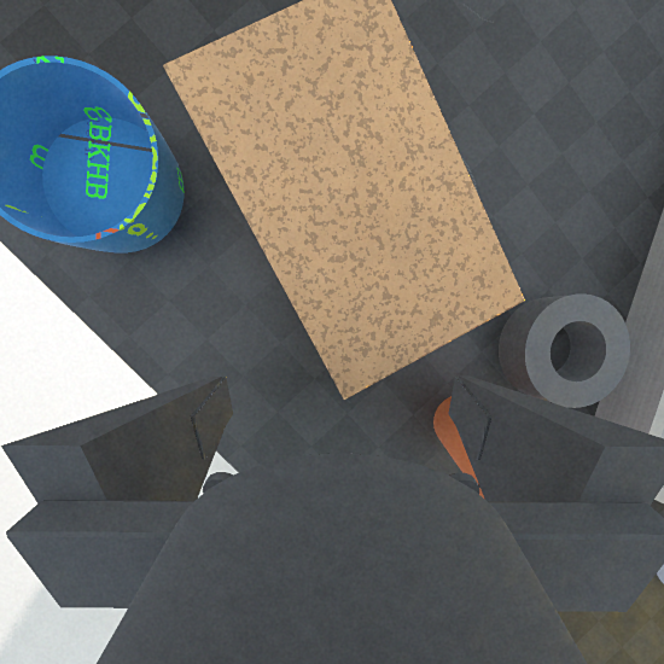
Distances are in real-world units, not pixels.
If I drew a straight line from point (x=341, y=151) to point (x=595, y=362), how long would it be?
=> 167 mm
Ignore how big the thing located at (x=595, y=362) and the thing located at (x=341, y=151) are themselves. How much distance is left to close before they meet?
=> 26 mm
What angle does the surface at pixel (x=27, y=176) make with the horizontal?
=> 82 deg
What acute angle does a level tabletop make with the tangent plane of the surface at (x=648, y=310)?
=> 90 deg
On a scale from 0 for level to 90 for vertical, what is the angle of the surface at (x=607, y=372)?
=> 0 deg
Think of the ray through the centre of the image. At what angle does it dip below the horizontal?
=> 86 deg
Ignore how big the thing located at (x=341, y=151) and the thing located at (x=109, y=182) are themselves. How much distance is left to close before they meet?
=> 16 mm
